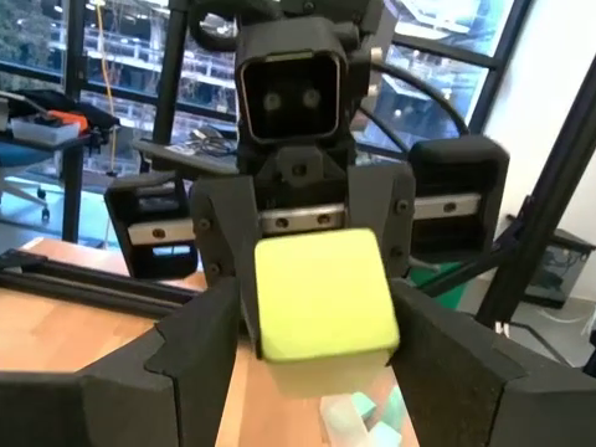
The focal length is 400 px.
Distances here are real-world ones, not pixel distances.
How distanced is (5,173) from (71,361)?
8.769ft

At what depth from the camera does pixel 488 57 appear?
10.416 feet

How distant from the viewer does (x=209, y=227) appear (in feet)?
0.594

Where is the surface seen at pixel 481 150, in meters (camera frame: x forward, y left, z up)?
(0.187, -0.083, 0.033)

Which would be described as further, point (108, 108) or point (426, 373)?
point (108, 108)

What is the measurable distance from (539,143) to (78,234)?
2998 mm

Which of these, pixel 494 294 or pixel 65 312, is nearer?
pixel 65 312

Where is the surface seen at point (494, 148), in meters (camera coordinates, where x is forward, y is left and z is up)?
(0.188, -0.090, 0.034)

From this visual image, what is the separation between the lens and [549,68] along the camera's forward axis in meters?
2.757

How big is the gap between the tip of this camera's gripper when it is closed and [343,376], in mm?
22

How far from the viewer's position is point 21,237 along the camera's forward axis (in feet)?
7.924

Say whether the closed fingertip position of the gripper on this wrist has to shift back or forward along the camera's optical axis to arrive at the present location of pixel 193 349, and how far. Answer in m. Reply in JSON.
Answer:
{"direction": "back", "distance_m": 0.045}

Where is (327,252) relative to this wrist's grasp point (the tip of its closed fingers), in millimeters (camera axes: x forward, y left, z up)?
(-7, -3, 13)

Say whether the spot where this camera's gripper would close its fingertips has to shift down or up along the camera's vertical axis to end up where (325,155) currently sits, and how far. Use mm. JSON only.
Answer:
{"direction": "up", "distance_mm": 54}

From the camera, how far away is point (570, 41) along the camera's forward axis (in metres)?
2.624

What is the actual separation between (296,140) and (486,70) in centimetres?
354.7

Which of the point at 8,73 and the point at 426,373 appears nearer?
the point at 426,373

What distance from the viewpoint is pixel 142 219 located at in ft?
0.654

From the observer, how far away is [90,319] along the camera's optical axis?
0.541 m

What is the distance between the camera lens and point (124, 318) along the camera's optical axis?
0.563m

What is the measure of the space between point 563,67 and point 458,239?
3075 mm

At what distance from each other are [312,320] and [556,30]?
11.166 ft

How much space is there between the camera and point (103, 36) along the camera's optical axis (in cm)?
301.1

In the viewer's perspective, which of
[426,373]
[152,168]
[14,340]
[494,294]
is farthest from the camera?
[152,168]

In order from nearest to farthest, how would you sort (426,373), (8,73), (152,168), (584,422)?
(584,422), (426,373), (152,168), (8,73)

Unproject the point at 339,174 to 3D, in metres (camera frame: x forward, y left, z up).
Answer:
(0.200, -0.020, 0.024)

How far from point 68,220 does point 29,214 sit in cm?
88.6
